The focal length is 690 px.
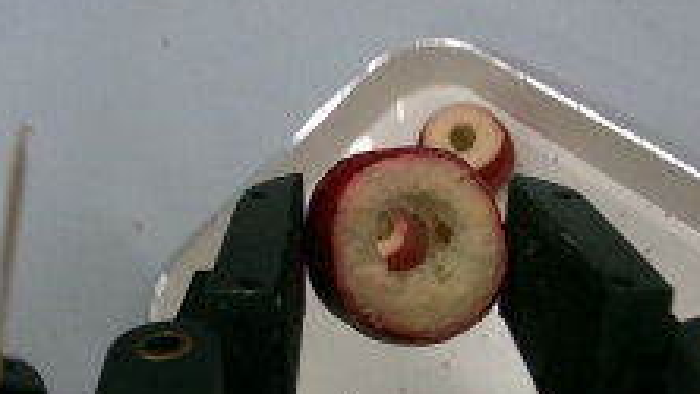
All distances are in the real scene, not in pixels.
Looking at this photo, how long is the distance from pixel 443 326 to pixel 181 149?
0.224m

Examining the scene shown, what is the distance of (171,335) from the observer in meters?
0.068

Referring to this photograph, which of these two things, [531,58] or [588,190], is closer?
[588,190]

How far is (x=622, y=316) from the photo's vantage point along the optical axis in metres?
0.070

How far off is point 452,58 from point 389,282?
6.83 inches

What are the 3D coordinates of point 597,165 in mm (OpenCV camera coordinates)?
(77, -10, 213)

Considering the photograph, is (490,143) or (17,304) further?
(17,304)

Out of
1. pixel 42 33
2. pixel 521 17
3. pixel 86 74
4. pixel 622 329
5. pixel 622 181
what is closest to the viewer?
pixel 622 329

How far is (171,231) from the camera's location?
0.268 meters

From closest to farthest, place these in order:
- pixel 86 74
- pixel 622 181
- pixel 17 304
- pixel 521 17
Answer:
1. pixel 622 181
2. pixel 521 17
3. pixel 17 304
4. pixel 86 74

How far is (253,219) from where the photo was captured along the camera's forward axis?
8.5cm

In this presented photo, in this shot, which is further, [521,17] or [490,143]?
[521,17]

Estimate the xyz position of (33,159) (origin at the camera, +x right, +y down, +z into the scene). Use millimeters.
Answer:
(-148, -18, 319)

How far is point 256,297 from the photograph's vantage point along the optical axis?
2.72 inches

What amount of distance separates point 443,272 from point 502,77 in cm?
15.8

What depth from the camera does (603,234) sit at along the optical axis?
3.13 inches

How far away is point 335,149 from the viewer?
251 millimetres

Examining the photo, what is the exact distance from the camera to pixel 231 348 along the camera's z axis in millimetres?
70

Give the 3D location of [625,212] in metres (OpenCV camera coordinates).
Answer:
(0.082, 0.005, 0.205)

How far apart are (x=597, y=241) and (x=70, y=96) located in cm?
30.8

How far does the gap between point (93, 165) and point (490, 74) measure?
7.03 inches

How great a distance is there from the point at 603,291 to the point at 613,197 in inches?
5.87

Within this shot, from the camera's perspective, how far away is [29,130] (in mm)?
330
